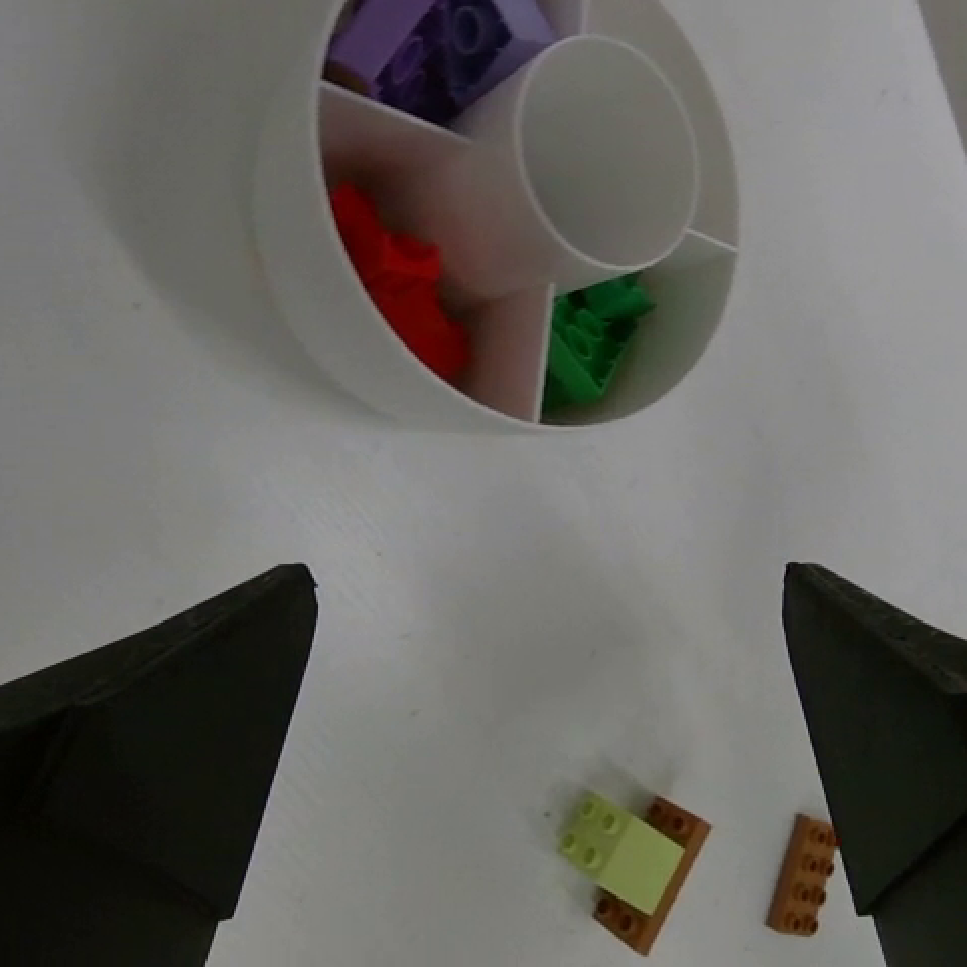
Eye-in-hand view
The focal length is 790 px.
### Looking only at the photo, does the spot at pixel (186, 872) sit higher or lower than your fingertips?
lower

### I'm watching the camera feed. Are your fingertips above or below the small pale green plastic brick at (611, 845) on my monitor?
above

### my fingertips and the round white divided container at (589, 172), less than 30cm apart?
yes

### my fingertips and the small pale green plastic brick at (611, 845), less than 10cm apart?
no

